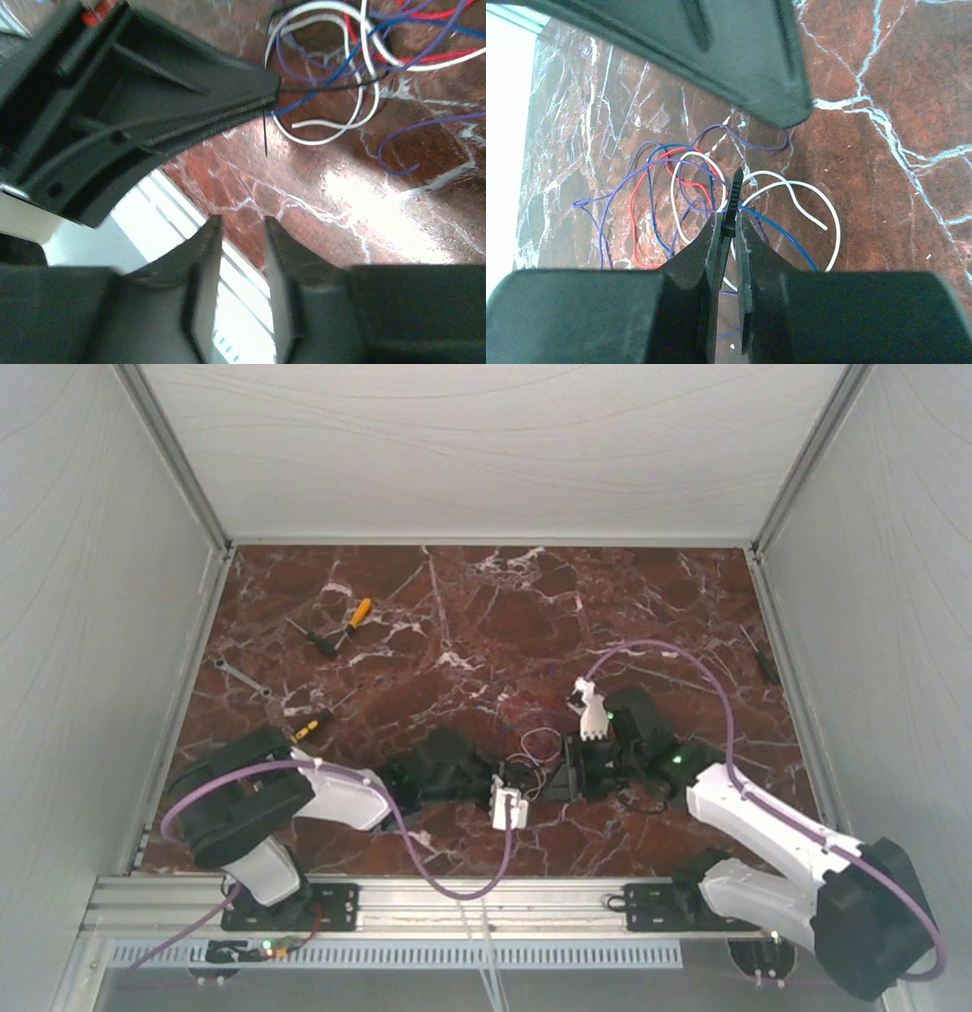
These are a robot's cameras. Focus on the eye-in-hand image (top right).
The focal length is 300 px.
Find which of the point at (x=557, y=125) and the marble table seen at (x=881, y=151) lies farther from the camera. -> the point at (x=557, y=125)
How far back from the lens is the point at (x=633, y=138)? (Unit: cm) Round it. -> 32 centimeters
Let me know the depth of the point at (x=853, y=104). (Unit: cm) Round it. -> 17 centimeters
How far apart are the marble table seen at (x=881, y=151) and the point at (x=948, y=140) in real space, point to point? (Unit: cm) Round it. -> 3 centimeters
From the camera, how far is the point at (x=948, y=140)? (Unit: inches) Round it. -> 5 inches
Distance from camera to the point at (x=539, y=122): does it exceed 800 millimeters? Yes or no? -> no
